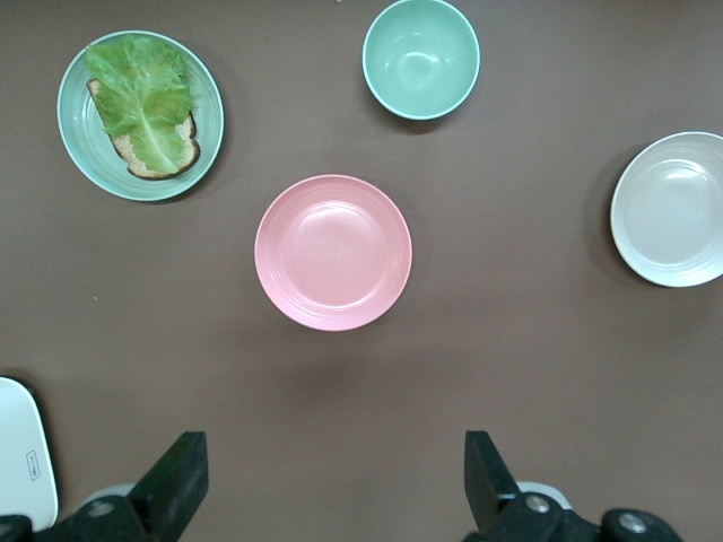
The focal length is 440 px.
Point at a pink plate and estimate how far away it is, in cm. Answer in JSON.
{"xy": [332, 237], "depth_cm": 57.2}
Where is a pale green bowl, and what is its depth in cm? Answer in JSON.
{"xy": [420, 53], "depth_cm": 53.5}
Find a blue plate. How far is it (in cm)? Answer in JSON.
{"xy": [88, 146], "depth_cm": 54.1}
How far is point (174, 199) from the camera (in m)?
0.56
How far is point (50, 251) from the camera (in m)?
0.57
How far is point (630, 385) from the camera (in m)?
0.61
